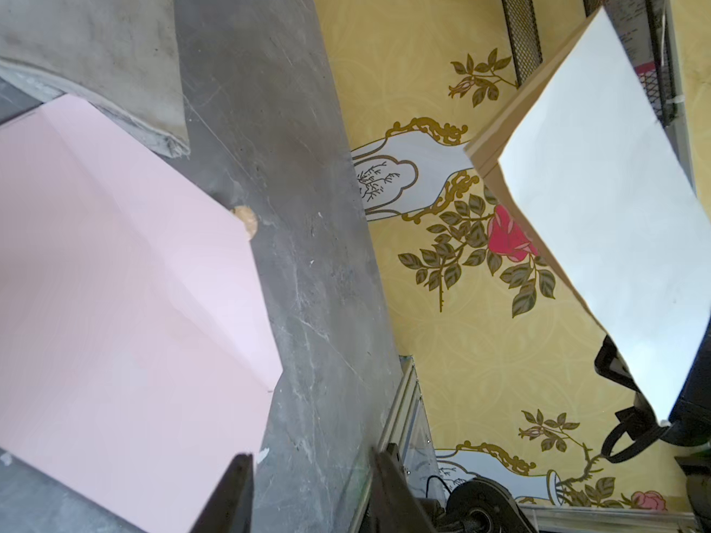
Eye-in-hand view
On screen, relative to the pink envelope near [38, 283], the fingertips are lower.
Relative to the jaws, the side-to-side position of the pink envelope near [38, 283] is 11.3 centimetres to the left.
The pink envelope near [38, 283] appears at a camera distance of 15.2 centimetres.
